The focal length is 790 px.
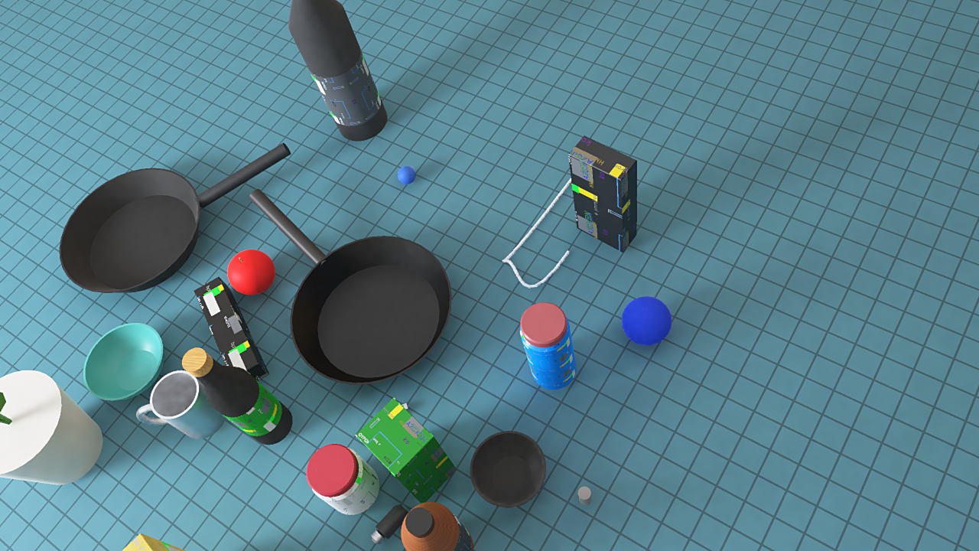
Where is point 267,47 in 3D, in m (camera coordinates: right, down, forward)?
(-0.424, -0.435, 1.507)

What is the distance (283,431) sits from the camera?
43.08 inches

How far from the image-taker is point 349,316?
3.873ft

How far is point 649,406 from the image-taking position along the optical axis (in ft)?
3.42

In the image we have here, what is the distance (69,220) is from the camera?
1.31 m

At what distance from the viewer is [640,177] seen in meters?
1.23

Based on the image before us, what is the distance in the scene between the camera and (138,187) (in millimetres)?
1355

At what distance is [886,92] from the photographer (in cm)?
122.9

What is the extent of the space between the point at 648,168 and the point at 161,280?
2.594 ft

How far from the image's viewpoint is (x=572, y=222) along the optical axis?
3.950ft

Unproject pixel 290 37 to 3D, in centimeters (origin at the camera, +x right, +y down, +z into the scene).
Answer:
(-38.2, -45.6, 151.2)

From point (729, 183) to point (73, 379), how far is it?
1044mm

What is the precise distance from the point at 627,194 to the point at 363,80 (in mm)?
481

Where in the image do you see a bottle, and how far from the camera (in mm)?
(434, 529), 871 mm

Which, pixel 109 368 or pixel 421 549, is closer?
pixel 421 549

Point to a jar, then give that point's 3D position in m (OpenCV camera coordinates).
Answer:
(343, 479), at (-0.177, 0.247, 0.956)

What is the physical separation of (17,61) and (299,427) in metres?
1.07

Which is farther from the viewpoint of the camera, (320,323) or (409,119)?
(409,119)

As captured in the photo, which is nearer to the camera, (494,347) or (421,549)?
(421,549)
